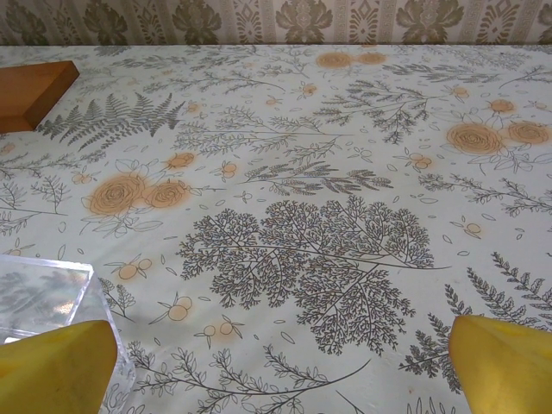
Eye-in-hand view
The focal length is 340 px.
please estimate depth for pixel (69, 109)
=> Around 0.361 m.
Find the distance between pixel (195, 210) and the camera.
=> Its depth is about 0.240 m.
Which of pixel (334, 198) and pixel (501, 382) is at the front, depth-wise?
=> Pretty sure it's pixel (501, 382).
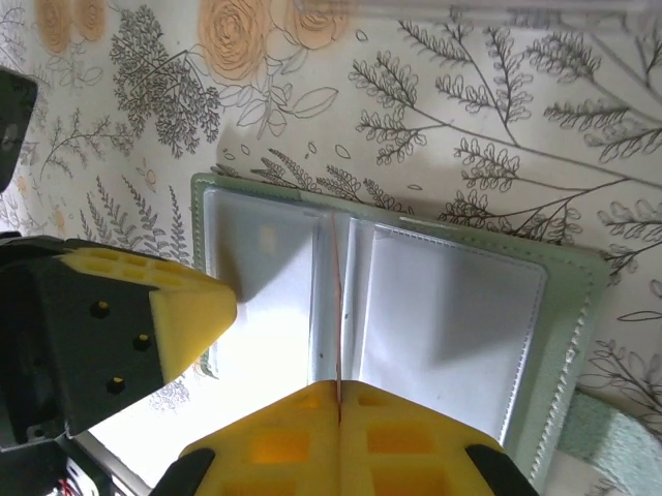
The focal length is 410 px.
please estimate depth for pixel (391, 247)
=> Around 0.134 m.
Find the distance between pixel (128, 478) and the camera.
=> Its depth is about 0.328 m.
Which of pixel (617, 281) and pixel (444, 405) is at the front, depth-wise?
=> Pretty sure it's pixel (617, 281).
